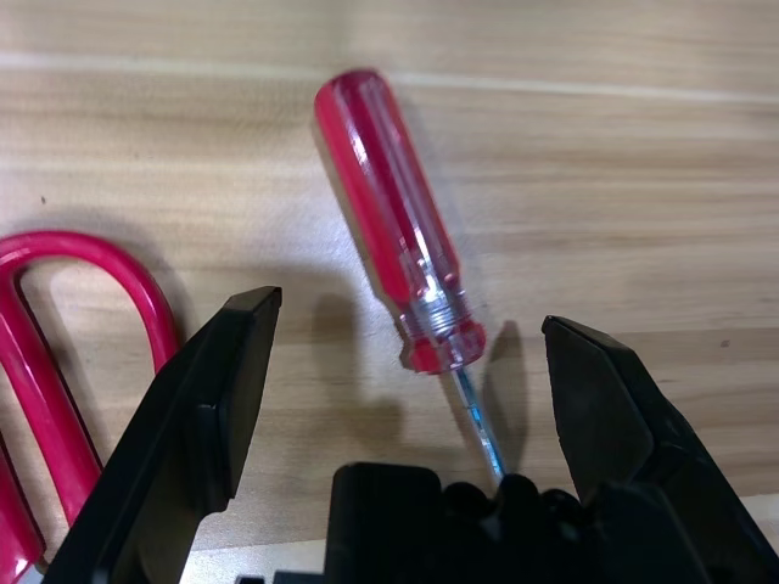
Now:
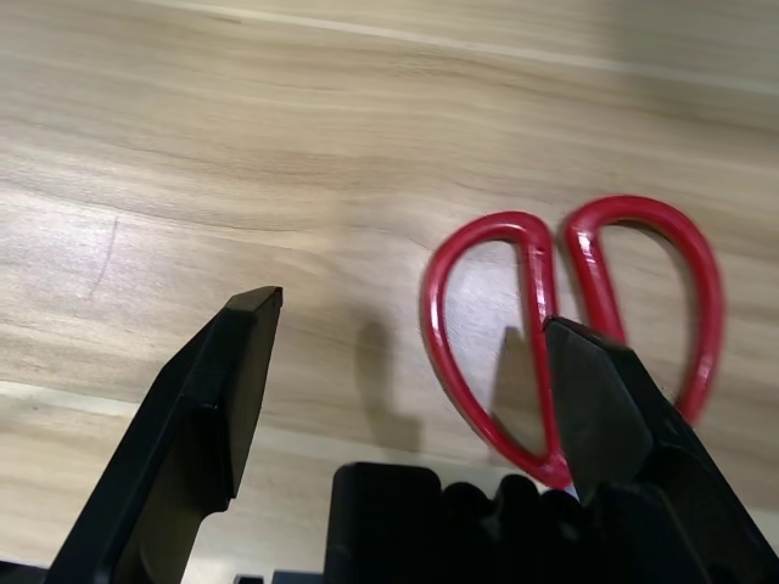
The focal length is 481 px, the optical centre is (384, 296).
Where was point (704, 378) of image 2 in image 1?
hidden
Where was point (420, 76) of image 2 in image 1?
out of view
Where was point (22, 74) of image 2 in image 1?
out of view
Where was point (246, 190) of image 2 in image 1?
out of view
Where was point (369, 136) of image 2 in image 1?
out of view
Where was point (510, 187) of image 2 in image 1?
out of view
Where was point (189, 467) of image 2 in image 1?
on the gripper
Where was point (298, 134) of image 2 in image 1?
out of view
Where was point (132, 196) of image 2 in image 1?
out of view
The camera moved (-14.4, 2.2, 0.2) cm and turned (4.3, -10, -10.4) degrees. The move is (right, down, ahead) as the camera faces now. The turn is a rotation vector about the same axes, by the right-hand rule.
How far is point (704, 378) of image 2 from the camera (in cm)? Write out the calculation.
Same point in image 1: hidden, so can't triangulate
Estimated depth ≈ 13.3 cm
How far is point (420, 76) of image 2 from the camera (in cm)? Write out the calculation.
Same point in image 1: out of view, so can't triangulate
Estimated depth ≈ 15.1 cm
